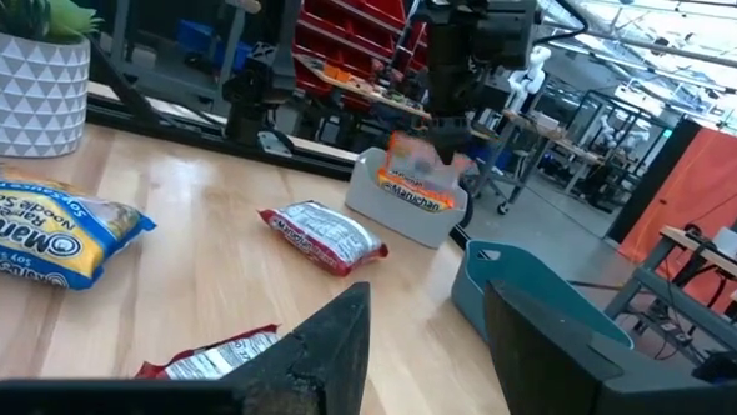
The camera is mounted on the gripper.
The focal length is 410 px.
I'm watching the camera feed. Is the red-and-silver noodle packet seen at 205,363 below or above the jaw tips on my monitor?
below
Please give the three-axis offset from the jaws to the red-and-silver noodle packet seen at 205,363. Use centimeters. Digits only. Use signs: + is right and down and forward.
-13, 12, 12
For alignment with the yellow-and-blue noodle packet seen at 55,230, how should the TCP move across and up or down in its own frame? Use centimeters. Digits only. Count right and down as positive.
-26, 5
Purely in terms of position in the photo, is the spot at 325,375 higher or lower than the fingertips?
lower
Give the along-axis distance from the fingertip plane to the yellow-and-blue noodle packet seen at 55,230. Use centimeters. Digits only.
18
